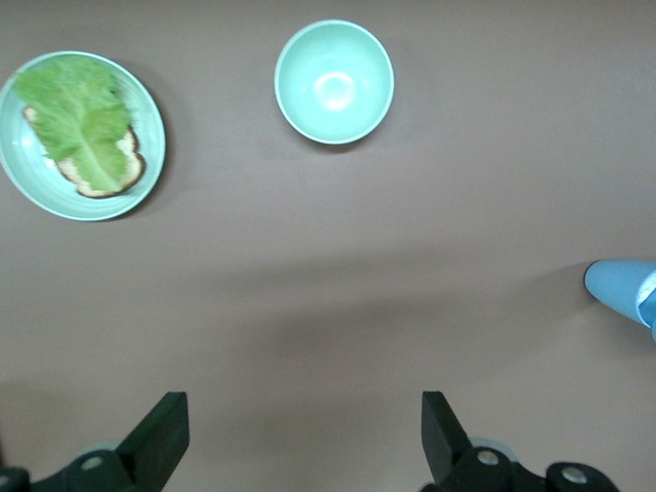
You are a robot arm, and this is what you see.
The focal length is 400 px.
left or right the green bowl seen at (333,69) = right
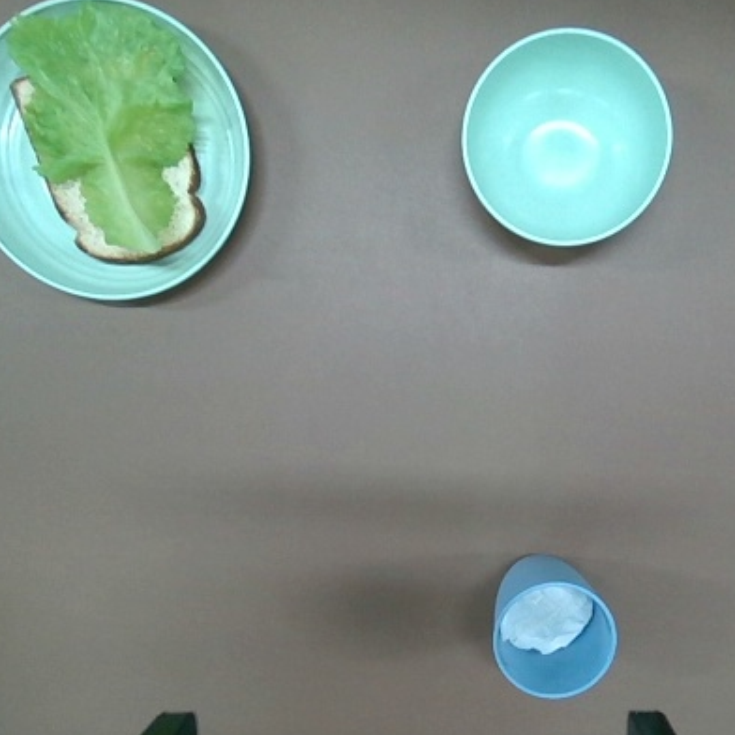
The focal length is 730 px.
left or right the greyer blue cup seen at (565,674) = right
